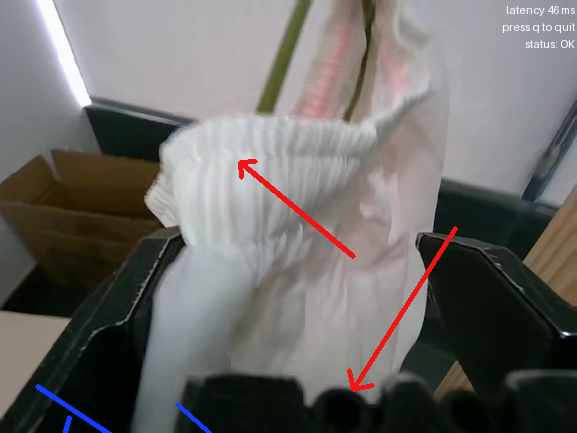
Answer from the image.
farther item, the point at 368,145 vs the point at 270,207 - The point at 368,145.
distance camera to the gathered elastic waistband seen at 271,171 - 6.9 centimeters.
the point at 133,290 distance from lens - 6.2 centimeters.
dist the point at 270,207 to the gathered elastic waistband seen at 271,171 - 0.7 centimeters.
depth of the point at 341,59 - 13.0 centimeters.
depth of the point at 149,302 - 6.3 centimeters.
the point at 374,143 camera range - 9.5 centimeters.
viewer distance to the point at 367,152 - 9.1 centimeters.
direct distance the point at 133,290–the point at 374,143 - 6.9 centimeters.
